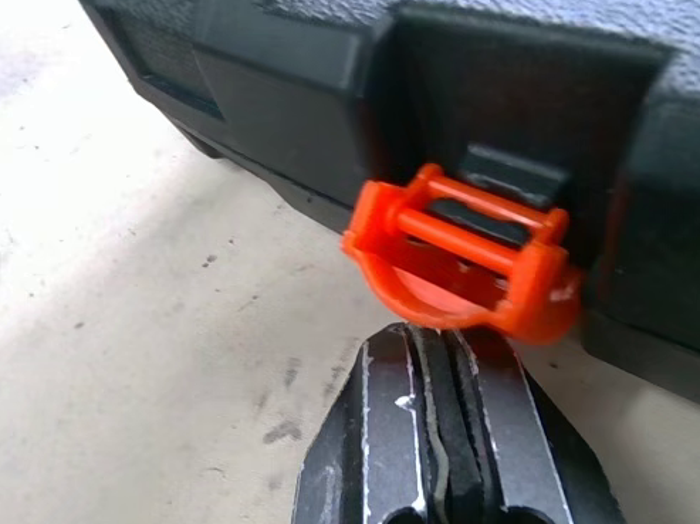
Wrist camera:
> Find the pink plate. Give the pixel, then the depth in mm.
not found
